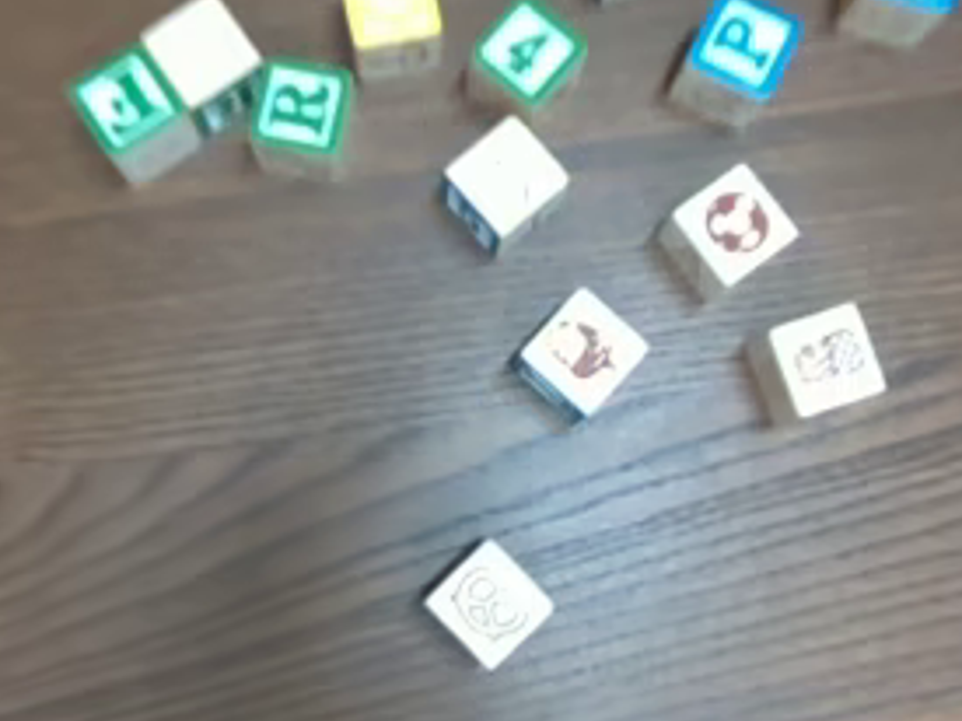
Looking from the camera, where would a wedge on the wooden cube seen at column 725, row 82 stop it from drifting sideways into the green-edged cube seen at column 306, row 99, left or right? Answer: Left.
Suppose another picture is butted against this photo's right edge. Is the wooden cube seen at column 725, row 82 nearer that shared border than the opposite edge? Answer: Yes.
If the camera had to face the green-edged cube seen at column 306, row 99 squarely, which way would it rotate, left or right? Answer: Left.
